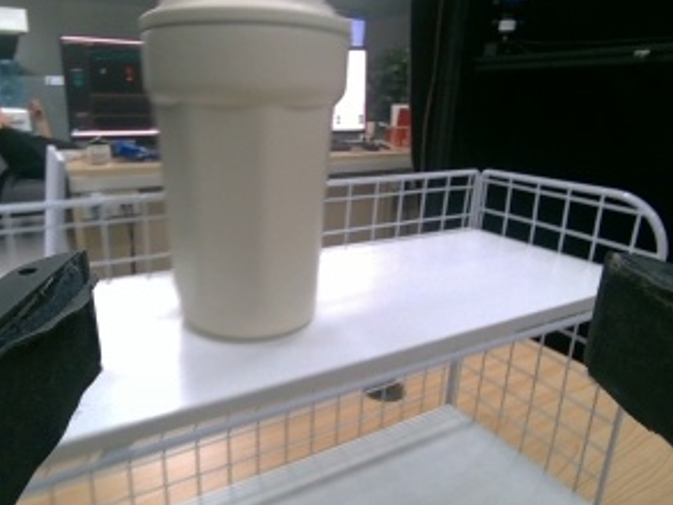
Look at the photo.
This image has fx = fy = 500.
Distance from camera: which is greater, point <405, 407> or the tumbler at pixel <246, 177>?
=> Point <405, 407>.
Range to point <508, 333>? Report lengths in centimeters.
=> ~27.5 cm.
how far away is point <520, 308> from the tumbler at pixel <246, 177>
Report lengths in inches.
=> ~6.7 in.
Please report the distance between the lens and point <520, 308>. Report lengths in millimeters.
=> ~285 mm.
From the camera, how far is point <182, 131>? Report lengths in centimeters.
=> ~20.7 cm.
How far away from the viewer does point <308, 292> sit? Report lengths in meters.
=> ~0.245 m.
